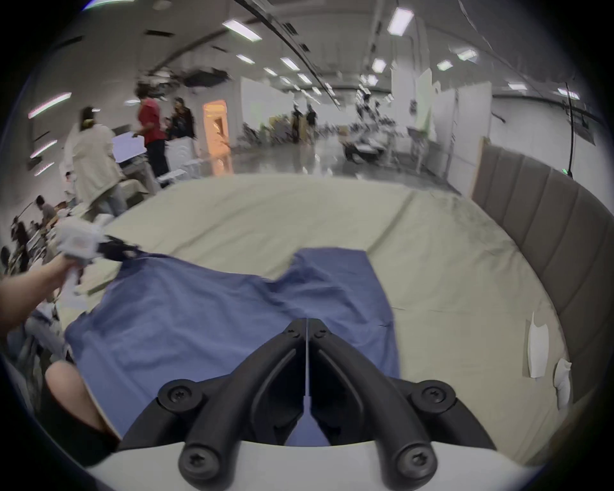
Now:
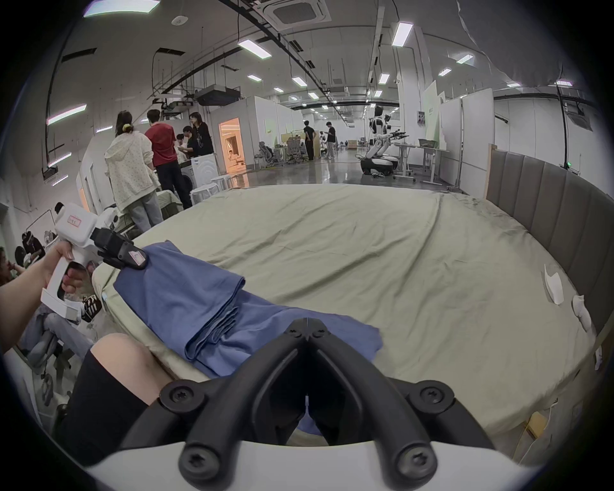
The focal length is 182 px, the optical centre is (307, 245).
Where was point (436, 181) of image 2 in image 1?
[423, 172]
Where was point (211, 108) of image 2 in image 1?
[197, 89]
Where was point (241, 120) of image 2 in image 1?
[227, 101]
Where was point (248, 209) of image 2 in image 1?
[181, 208]
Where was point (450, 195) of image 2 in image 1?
[425, 193]
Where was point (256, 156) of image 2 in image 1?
[240, 138]
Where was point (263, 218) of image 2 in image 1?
[183, 222]
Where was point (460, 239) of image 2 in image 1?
[413, 266]
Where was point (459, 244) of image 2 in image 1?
[407, 275]
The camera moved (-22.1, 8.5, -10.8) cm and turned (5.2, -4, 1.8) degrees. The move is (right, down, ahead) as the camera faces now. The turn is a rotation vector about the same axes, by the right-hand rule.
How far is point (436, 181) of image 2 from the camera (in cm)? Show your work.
In image 1: (423, 172)
Lens distortion: too large to triangulate
Depth by eye ≈ 306.0 cm
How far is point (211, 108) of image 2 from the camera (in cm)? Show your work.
In image 1: (197, 89)
Lens distortion: too large to triangulate
Depth by eye ≈ 568.3 cm
